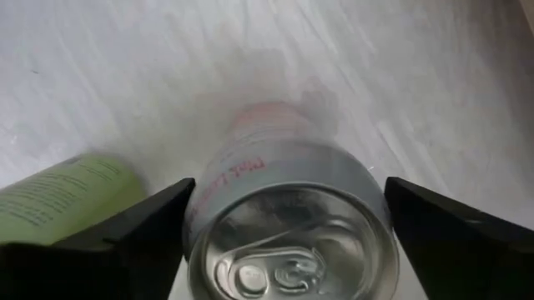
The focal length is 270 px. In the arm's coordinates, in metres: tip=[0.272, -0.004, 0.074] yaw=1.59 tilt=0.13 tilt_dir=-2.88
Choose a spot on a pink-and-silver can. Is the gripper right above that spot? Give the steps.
Pink-and-silver can: at (288, 217)
Where the gripper would land: (293, 196)
Error right in the image ≈ -0.004 m
Error up in the image ≈ 0.008 m (measured parallel to the ground, though from here the point appears below the landing spot)
Image right, in the arm's axes = (cos(yaw), sin(yaw)) = (cos(1.59), sin(1.59)) = (-0.019, 1.000)
Image up, in the arm's axes = (-sin(yaw), cos(yaw)) = (-1.000, -0.019)
Move = error right * image right + error up * image up = -0.004 * (-0.019, 1.000) + 0.008 * (-1.000, -0.019) = (-0.008, -0.004) m
Target = tip + move = (0.272, -0.004) + (-0.008, -0.004) = (0.264, -0.008) m
Length of the move = sqrt((-0.008)^2 + (-0.004)^2) = 0.009 m
Lined up (within 0.02 m)? 0.009 < 0.02, so yes
